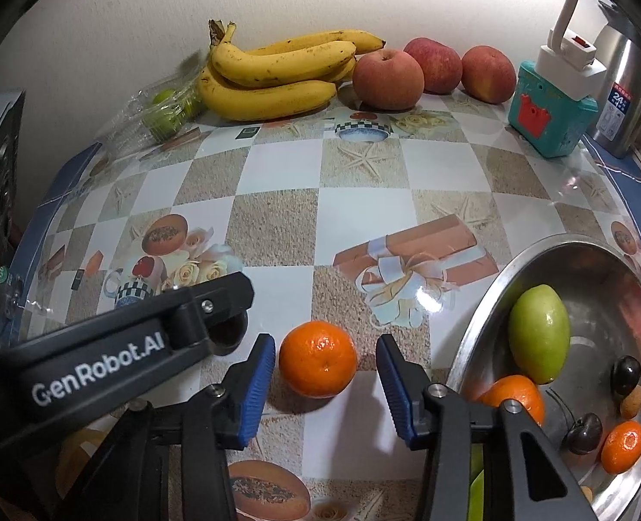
Measured from the camera, the point at x=167, y=276 is 7 inches away.
Comparing the point at x=227, y=168 and the point at x=534, y=265, the more distant object is the point at x=227, y=168.
The estimated depth of the point at x=371, y=82 from the camera is 8 inches.
The z-distance from the camera to the point at x=396, y=80 is 8 inches.
The point at x=186, y=209 sits 8 inches from the camera.
Relative to the camera, the point at x=242, y=278 sits at a depth of 5 inches.
The distance from the point at x=534, y=265 to the point at x=167, y=276 is 10 inches.
A string stretched from the point at x=371, y=82 to the point at x=227, y=168 would measure 6 inches.
